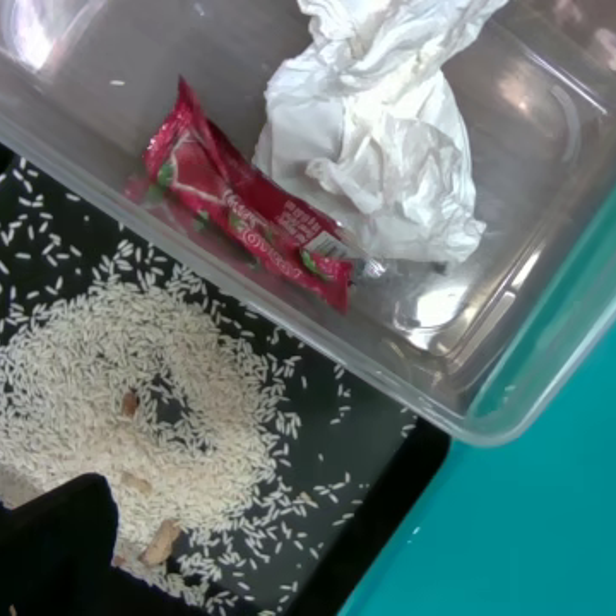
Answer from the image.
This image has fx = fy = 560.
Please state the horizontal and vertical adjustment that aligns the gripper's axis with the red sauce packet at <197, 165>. left by 8.4 cm; up by 2.0 cm
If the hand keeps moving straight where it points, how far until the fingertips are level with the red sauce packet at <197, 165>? around 18.4 cm
